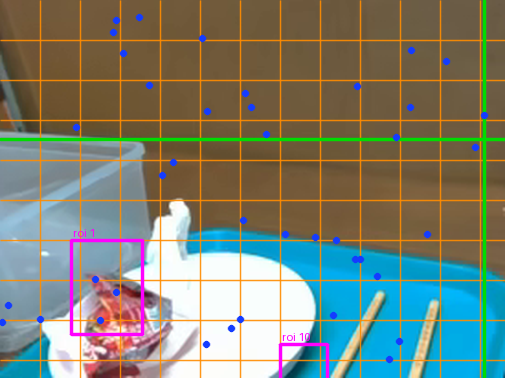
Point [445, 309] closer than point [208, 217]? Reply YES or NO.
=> YES.
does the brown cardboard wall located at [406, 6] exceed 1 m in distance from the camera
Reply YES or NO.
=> NO.
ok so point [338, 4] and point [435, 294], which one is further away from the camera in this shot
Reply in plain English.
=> It's point [338, 4].
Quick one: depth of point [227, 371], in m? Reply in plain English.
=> The camera is 0.382 m from point [227, 371].
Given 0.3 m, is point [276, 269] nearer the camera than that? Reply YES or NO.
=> NO.
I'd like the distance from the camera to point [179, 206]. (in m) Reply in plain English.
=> It's roughly 0.432 m from the lens.
